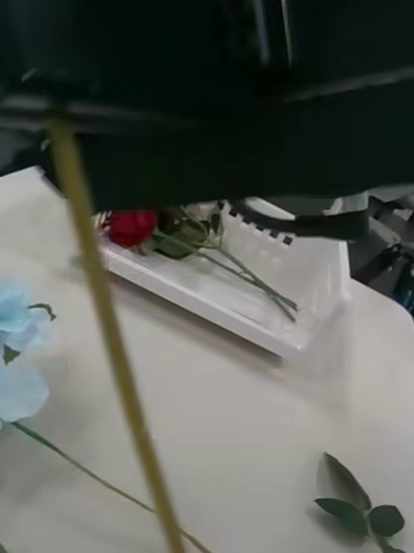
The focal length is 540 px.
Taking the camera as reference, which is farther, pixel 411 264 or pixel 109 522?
pixel 411 264

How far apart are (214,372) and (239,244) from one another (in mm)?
329

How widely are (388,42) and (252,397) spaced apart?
536mm

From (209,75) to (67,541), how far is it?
365 millimetres

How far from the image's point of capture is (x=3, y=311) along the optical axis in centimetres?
37.5

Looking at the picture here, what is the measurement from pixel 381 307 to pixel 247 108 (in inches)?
37.92

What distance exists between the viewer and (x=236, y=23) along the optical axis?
0.101m

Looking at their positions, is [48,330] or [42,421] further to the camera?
[42,421]

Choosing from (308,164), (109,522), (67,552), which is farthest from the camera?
(109,522)

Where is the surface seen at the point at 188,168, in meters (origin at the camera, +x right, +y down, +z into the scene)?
(-0.004, -0.024, 0.119)

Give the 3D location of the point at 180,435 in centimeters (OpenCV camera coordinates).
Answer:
(-2.5, 15.1, 50.5)

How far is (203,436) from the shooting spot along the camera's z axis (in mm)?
515

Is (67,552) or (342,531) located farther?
(342,531)

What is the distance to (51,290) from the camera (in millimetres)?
617

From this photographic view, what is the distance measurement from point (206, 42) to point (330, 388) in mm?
637

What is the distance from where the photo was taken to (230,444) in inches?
20.56

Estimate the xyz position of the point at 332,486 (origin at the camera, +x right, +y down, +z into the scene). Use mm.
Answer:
(127, 213, 531)

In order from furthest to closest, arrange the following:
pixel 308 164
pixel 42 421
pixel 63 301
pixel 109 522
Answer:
pixel 63 301, pixel 42 421, pixel 109 522, pixel 308 164

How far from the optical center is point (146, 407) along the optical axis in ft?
1.695

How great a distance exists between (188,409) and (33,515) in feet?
0.651

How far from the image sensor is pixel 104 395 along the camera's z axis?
0.508m

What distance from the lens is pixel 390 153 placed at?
99 mm

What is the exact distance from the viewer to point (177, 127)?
4.12 inches
